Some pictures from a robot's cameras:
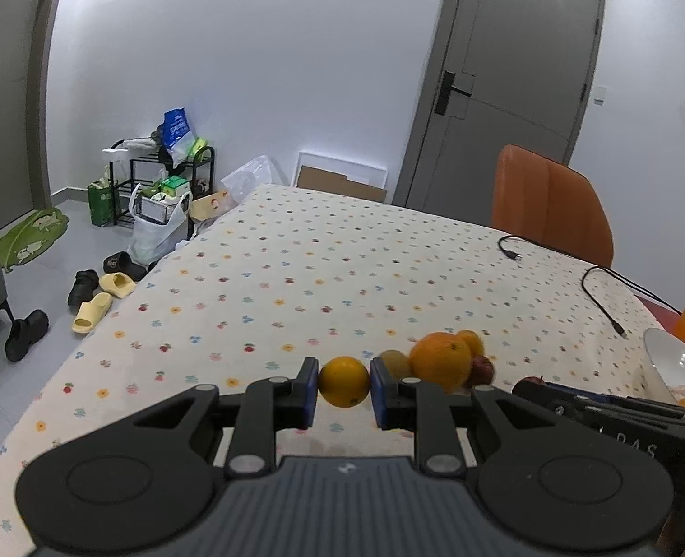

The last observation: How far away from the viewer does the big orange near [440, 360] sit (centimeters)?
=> 19.3
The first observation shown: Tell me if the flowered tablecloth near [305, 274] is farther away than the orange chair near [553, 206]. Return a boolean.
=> false
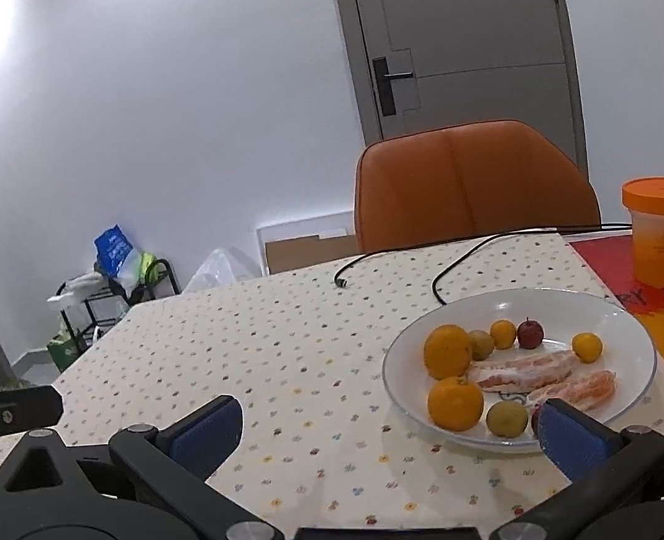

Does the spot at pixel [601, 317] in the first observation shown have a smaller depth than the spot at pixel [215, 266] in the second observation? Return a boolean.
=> true
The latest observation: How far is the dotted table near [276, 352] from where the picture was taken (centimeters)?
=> 48.5
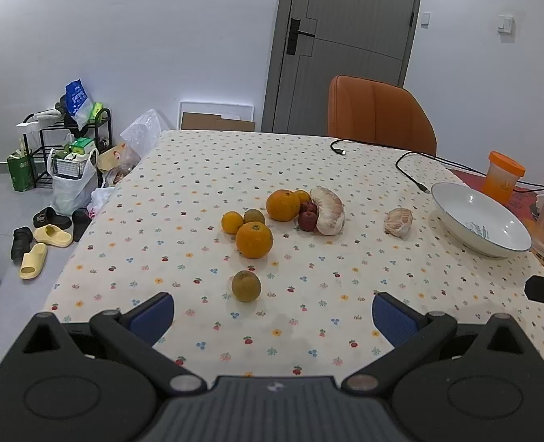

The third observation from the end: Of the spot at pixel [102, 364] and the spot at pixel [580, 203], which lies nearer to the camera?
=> spot at pixel [102, 364]
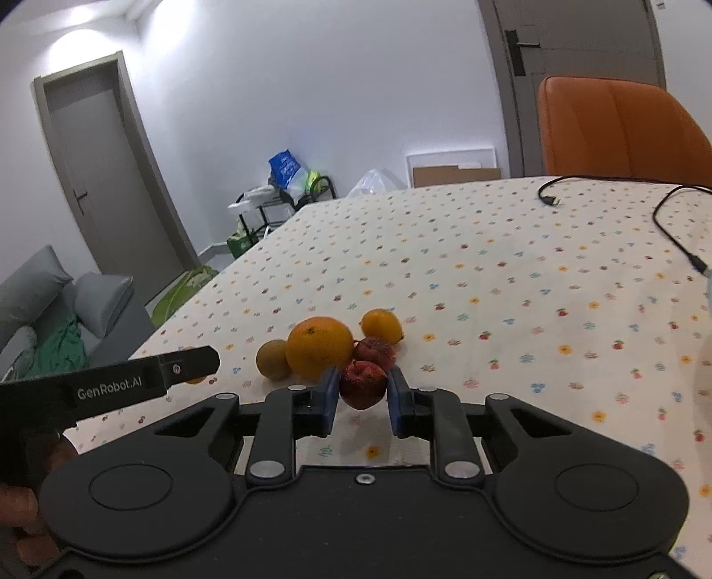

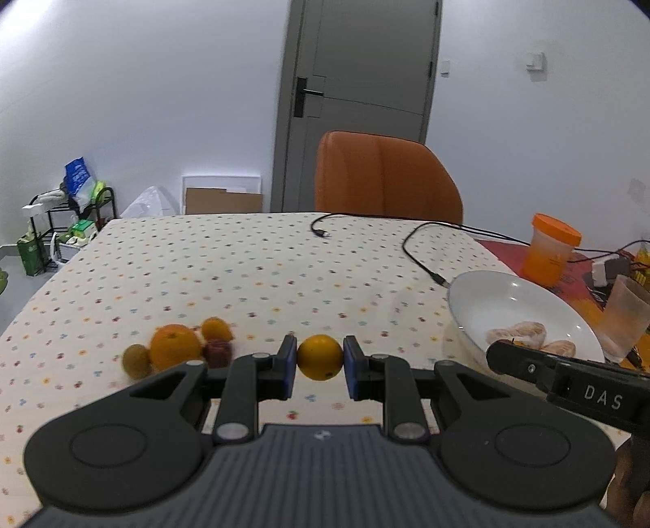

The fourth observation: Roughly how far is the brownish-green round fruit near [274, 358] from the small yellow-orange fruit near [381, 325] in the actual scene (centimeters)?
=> 7.1
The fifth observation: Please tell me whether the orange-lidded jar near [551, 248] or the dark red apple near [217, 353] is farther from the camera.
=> orange-lidded jar
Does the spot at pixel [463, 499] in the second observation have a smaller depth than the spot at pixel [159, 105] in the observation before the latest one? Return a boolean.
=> true
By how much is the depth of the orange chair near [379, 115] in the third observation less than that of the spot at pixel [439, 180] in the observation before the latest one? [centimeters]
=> 66.4
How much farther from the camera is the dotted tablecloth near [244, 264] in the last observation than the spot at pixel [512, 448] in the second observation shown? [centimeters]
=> 12.1
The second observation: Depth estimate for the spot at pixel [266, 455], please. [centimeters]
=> 32.9
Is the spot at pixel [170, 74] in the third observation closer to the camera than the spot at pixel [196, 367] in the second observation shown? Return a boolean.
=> false
